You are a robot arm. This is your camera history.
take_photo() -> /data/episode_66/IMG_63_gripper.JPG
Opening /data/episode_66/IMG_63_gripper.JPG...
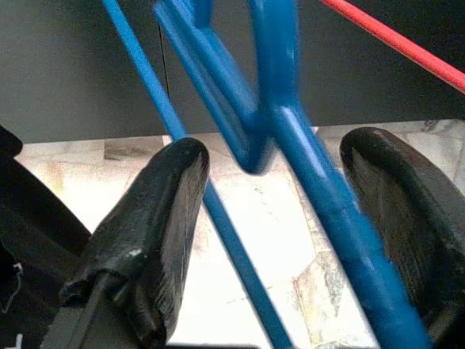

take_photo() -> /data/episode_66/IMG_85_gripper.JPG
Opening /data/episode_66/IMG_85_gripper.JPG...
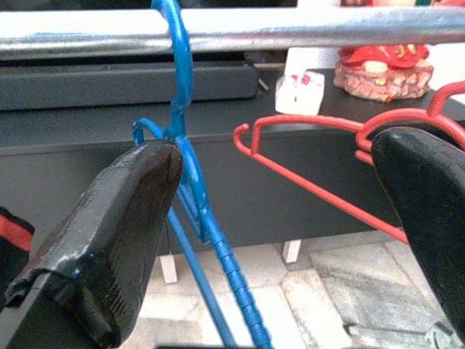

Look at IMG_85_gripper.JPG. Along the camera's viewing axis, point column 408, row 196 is 0.085 m out.
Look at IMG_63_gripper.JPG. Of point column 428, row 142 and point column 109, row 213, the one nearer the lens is point column 109, row 213.
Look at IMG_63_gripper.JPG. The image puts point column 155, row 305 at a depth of 0.063 m.
